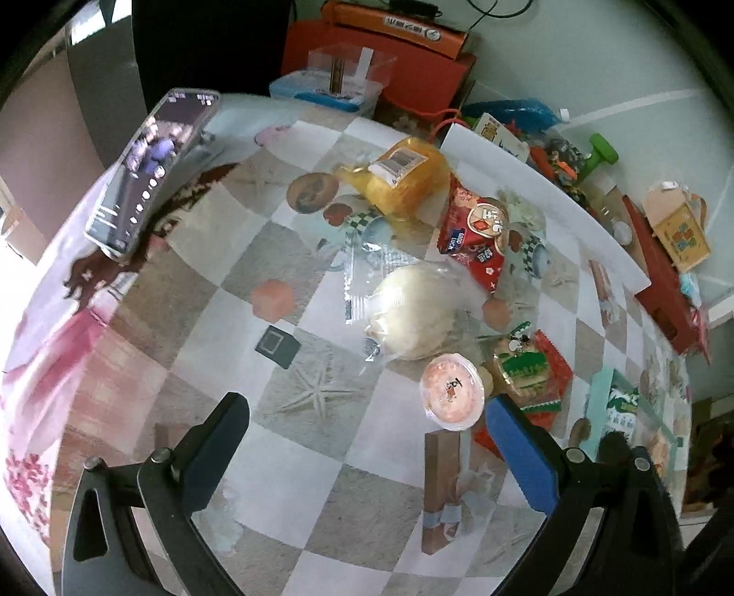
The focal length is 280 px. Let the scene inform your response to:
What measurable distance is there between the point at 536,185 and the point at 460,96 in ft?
0.638

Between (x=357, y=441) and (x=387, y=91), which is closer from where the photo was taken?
(x=357, y=441)

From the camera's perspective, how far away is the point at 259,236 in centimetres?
19.5

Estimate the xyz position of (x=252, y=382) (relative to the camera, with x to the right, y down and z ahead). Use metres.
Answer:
(-0.069, 0.041, 0.159)

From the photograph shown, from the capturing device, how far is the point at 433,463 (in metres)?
0.164

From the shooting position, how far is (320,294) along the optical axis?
189mm

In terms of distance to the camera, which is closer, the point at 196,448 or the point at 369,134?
the point at 196,448

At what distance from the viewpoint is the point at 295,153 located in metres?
0.231

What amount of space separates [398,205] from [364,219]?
0.121 ft

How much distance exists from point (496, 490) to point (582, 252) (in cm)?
29.9

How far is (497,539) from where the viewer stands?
0.148 meters

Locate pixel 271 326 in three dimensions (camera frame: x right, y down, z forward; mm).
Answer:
(-60, 7, 174)

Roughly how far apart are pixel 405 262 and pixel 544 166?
1.371 feet

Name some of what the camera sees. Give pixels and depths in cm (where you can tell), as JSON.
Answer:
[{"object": "clear-wrapped bun", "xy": [413, 316]}, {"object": "pink-lidded cup", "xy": [453, 398], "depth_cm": 15.8}, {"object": "checked tablecloth", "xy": [316, 439], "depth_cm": 15.5}, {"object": "phone", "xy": [146, 169], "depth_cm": 15.8}]

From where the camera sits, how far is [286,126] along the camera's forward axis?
0.249 metres

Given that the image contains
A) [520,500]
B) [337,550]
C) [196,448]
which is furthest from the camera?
[520,500]

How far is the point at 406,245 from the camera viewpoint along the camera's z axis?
0.720 ft

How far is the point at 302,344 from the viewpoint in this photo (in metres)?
0.174
